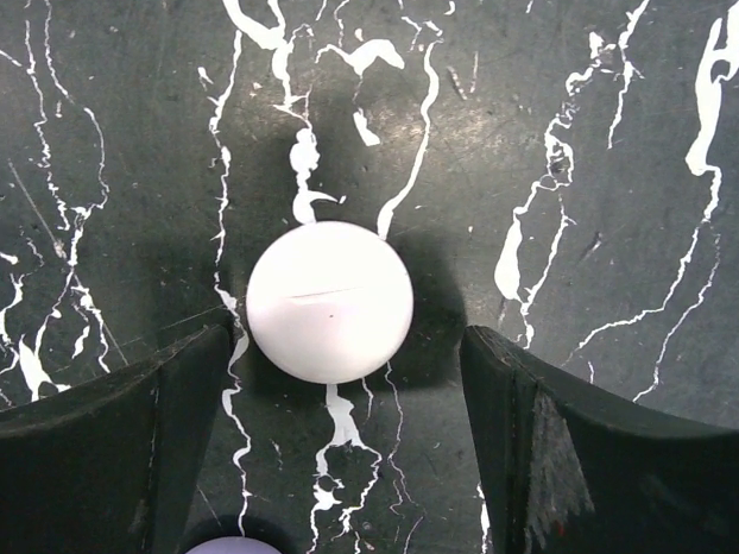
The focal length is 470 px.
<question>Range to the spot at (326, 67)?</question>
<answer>About 5.3 inches from the camera.</answer>
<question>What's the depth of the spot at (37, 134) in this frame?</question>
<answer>Roughly 5.2 inches from the viewpoint.</answer>
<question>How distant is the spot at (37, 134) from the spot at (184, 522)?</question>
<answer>~4.5 inches</answer>
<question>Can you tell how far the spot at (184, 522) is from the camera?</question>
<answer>Roughly 4.3 inches.</answer>
